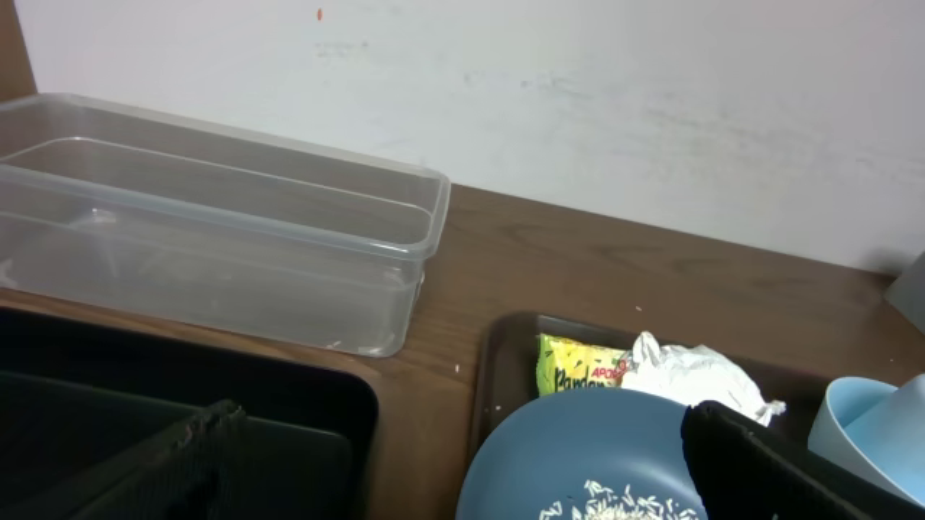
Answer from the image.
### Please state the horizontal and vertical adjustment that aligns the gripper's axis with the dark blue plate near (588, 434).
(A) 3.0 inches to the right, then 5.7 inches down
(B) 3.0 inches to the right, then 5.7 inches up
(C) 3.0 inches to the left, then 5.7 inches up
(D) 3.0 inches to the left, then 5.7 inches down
A

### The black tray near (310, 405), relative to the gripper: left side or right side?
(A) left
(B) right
A

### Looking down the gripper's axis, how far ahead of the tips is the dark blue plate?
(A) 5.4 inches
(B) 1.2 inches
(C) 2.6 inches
A

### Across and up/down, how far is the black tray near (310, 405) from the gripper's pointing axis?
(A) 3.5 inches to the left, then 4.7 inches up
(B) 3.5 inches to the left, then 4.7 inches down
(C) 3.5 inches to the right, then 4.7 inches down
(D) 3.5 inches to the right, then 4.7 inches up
B

